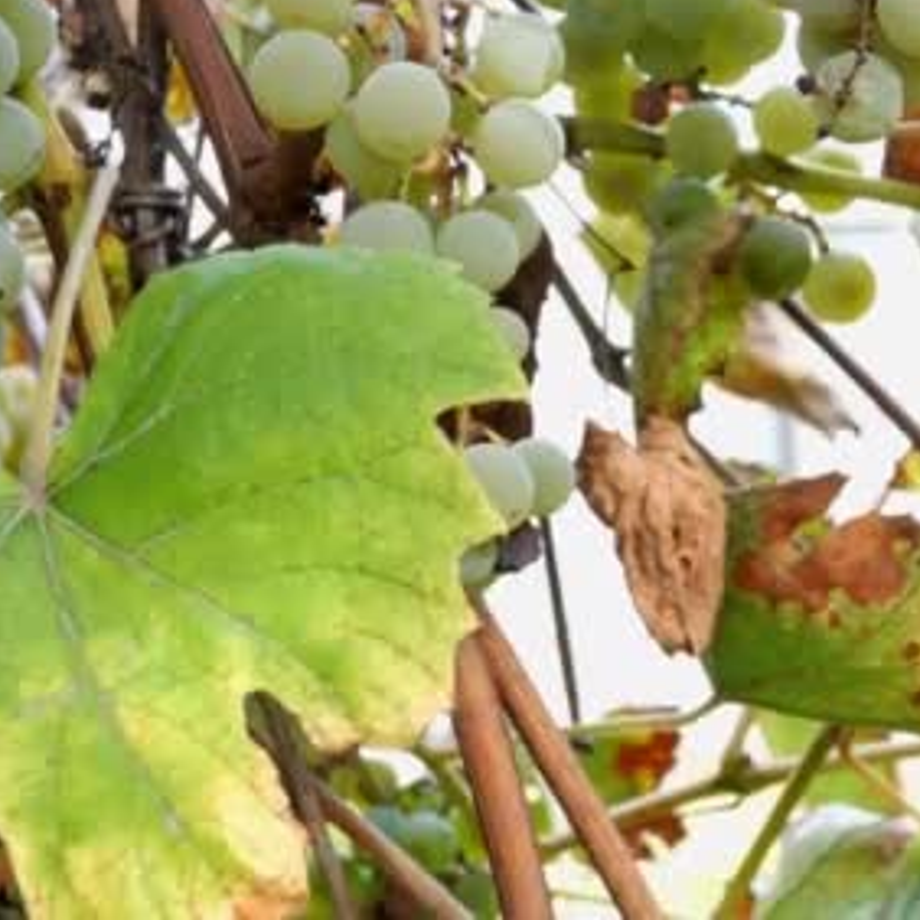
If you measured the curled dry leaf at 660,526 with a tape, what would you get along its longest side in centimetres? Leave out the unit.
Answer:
4.4
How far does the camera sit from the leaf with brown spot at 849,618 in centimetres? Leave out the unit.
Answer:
82.6
